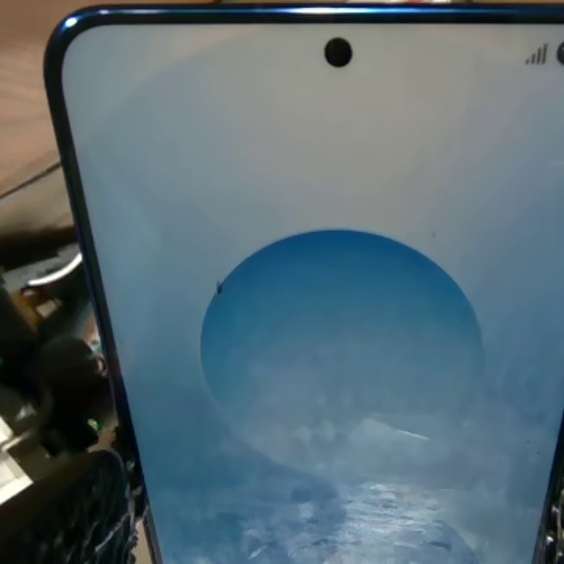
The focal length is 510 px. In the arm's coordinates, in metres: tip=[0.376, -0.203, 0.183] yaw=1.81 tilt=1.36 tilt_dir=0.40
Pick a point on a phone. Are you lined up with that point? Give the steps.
Phone: pixel (345, 165)
Spot straight below the gripper: (346, 462)
Offset right in the picture ≈ 0.032 m
Offset up in the picture ≈ 0.013 m
Picture right, in the arm's axes = (cos(yaw), sin(yaw)) = (cos(1.81), sin(1.81)) = (-0.237, 0.972)
Picture up, in the arm's axes = (-sin(yaw), cos(yaw)) = (-0.972, -0.237)
Move = offset right × picture right + offset up × picture up = 0.032 × (-0.237, 0.972) + 0.013 × (-0.972, -0.237) = (-0.020, 0.028) m
Goal = tip + move = (0.376, -0.203) + (-0.020, 0.028) = (0.356, -0.175) m
Distance to move = √((-0.020)² + 0.028²) = 0.034 m
Lined up (within 0.02 m)? 0.034 ≥ 0.02, so no
